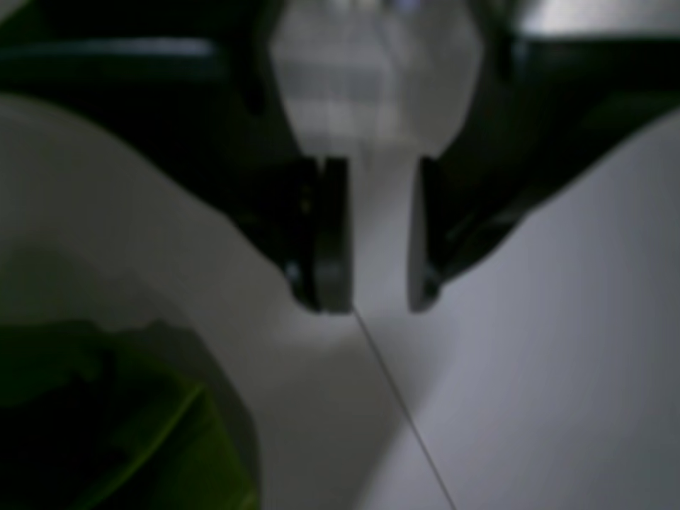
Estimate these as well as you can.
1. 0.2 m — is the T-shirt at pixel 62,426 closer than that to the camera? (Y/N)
Y
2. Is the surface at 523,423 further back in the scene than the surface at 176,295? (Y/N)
Y
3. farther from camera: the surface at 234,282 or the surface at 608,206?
surface at 608,206
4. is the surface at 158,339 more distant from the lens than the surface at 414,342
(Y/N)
N
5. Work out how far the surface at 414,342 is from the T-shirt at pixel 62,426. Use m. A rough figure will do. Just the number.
0.13
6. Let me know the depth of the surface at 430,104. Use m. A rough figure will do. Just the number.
0.18
